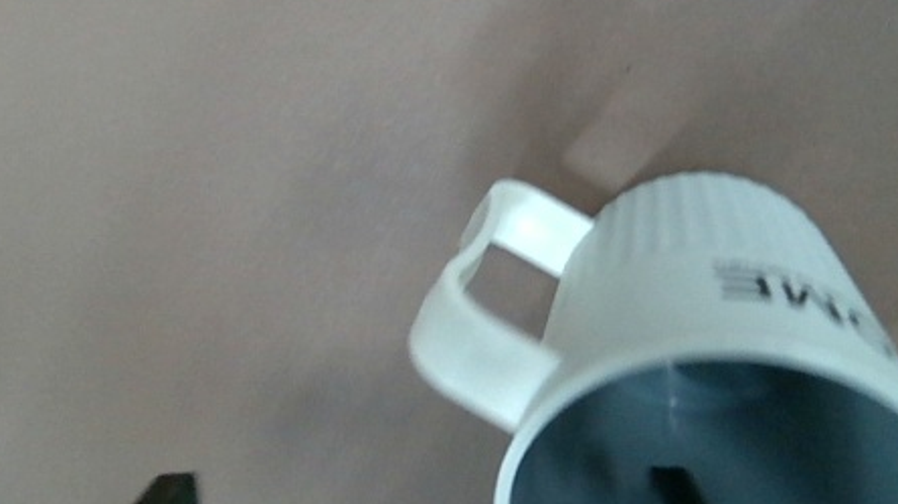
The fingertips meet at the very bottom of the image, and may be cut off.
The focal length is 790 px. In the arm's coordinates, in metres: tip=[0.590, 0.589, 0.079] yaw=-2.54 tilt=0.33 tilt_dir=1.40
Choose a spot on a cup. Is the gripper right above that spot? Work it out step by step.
Cup: at (710, 347)
Where the gripper would land: (502, 308)
Gap right in the picture ≈ 0.052 m
Gap up in the picture ≈ 0.044 m, after correcting for the viewing angle (in raw pixels, the point is below the landing spot)
Picture right, in the arm's axes = (cos(yaw), sin(yaw)) = (cos(-2.54), sin(-2.54)) = (-0.824, -0.566)
Picture up, in the arm's axes = (-sin(yaw), cos(yaw)) = (0.566, -0.824)
Move = gap right × picture right + gap up × picture up = 0.052 × (-0.824, -0.566) + 0.044 × (0.566, -0.824) = (-0.018, -0.066) m
Goal = tip + move = (0.590, 0.589) + (-0.018, -0.066) = (0.572, 0.523) m
Length of the move = √((-0.018)² + (-0.066)²) = 0.068 m
Lined up (within 0.02 m)? 0.068 ≥ 0.02, so no
